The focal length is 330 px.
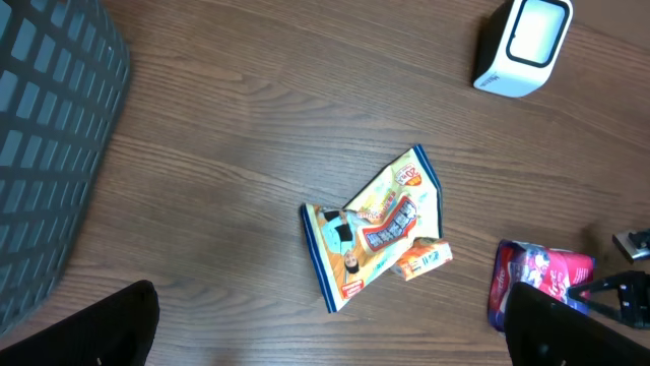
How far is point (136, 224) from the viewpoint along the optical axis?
1.372 ft

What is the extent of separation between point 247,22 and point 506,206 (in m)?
0.468

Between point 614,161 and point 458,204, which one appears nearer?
point 458,204

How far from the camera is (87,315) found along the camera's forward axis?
0.073 m

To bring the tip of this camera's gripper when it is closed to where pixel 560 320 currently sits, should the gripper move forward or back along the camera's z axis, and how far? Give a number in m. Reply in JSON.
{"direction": "back", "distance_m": 0.022}

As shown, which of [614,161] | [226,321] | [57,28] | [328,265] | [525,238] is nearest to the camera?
[57,28]

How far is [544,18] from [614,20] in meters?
0.237

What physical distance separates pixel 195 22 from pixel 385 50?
267mm

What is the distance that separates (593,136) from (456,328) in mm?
389

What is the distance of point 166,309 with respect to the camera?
42.0cm

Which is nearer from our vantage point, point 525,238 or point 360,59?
point 360,59

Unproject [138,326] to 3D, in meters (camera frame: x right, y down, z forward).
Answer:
(-0.050, 0.038, 0.087)

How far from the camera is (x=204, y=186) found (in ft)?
1.424

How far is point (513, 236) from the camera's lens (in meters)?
0.508

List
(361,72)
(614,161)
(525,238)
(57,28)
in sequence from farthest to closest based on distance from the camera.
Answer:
(614,161)
(525,238)
(361,72)
(57,28)

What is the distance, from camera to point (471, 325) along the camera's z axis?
0.491 m

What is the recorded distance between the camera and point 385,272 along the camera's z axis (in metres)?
0.471

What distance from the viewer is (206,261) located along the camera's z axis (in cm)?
43.1

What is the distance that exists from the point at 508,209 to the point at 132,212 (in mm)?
537

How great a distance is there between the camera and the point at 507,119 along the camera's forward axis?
514mm

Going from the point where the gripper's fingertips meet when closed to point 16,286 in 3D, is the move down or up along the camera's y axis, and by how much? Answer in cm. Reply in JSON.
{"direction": "down", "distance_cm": 6.2}

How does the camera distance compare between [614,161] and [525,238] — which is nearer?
[525,238]

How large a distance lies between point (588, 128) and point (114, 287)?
745 mm

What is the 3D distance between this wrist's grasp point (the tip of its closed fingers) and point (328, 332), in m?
0.398

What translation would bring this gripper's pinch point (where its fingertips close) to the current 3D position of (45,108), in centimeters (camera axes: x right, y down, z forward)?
(-23.1, -9.6, 17.4)

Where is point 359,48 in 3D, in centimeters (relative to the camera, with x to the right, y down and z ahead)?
(4.7, -19.7, 47.8)

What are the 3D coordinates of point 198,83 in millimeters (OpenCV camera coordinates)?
(-171, -133, 438)
